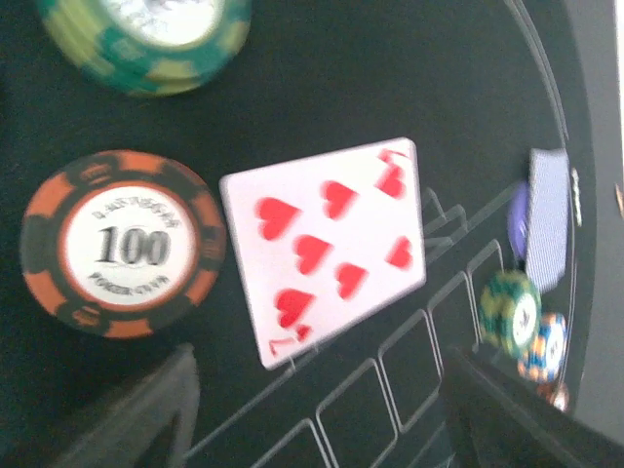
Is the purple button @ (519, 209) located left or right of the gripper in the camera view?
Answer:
right
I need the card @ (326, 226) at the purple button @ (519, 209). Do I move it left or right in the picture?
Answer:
right
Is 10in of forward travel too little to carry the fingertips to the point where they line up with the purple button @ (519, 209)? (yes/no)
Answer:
no
